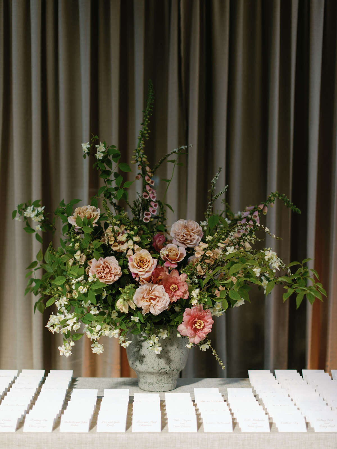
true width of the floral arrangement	3 feet
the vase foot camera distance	6 feet
